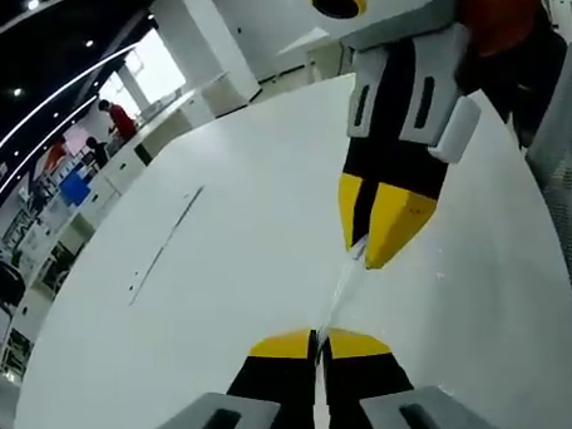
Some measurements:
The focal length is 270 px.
Query: Need to know how much deeper point 301,151 is than the white table at 193,317. [mm]
Result: 162 mm
Query: Which is at less depth: point 158,77 or point 188,325?
Result: point 188,325
Query: Which has the larger distance to the camera, point 146,95 or point 383,218?
Result: point 146,95
